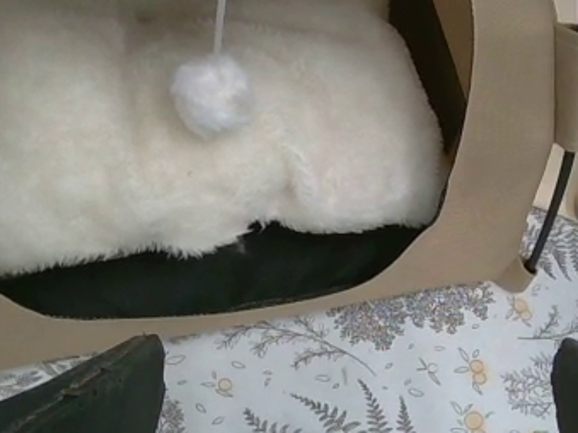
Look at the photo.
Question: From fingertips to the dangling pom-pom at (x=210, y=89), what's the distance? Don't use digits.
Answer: Twenty centimetres

